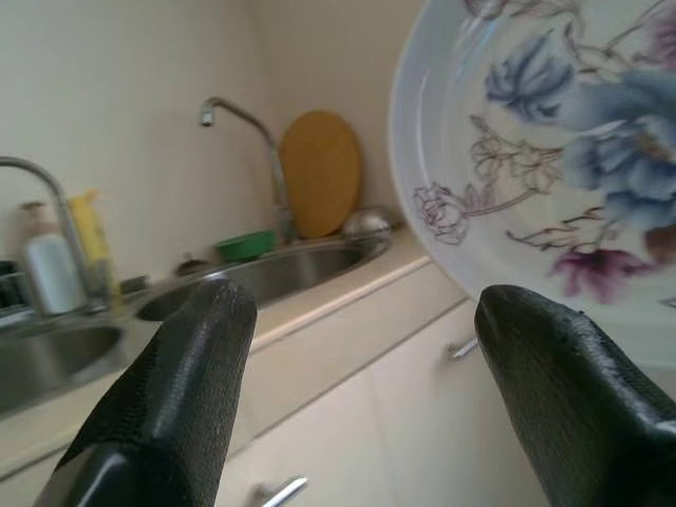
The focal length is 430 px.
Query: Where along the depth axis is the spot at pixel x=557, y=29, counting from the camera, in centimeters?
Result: 17.7 centimeters.
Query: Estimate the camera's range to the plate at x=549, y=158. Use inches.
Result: 7.2 inches.
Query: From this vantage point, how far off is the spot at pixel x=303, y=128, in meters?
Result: 0.941 meters.
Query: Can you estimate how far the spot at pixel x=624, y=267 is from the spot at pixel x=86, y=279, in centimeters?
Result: 73.9 centimeters.
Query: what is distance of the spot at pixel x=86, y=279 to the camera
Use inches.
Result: 27.1 inches.
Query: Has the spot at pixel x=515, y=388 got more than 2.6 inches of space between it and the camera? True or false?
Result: True.
